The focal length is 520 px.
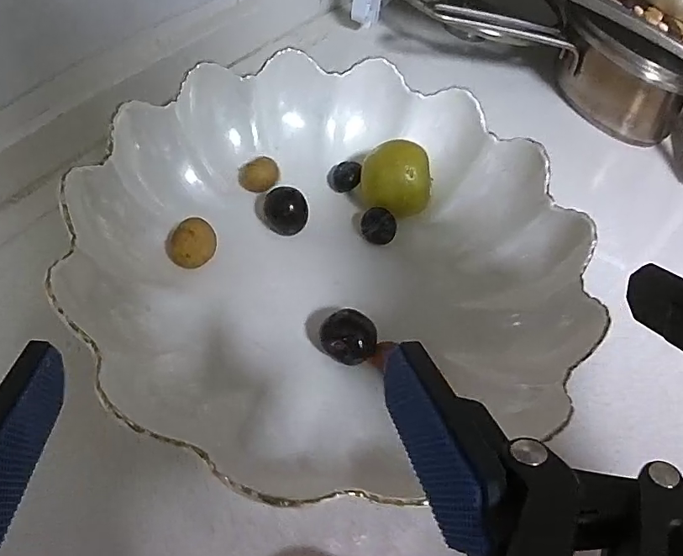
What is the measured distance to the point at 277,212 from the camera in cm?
29.8

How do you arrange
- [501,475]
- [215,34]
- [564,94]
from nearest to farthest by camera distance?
[501,475] → [215,34] → [564,94]

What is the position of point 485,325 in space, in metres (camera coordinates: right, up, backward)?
(0.084, -0.028, -0.289)

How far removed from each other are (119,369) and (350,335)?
111 mm

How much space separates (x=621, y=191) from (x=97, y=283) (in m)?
0.419

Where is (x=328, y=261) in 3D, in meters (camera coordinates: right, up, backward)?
(-0.008, 0.010, -0.306)

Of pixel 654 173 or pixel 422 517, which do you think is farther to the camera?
pixel 654 173

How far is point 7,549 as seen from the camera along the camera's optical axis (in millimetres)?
182

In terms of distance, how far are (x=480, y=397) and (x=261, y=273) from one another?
139mm

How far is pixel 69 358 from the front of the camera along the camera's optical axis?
247 mm

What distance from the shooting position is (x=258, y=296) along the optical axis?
283 mm

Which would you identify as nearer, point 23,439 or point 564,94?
point 23,439

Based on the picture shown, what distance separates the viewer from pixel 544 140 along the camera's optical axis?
0.430m

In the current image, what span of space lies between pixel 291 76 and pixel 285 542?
0.276 meters

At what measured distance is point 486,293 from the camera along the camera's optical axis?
0.988 ft

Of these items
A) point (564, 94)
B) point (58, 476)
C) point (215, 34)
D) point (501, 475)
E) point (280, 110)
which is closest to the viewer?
point (501, 475)

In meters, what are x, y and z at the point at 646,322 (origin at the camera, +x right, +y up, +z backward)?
(0.098, -0.017, -0.144)

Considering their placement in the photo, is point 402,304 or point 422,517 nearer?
point 422,517

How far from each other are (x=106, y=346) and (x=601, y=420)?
0.913 feet

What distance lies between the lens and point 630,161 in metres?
0.441

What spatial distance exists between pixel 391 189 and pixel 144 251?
147mm

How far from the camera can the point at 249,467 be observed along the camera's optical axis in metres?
0.184

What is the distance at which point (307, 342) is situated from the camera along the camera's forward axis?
273 millimetres
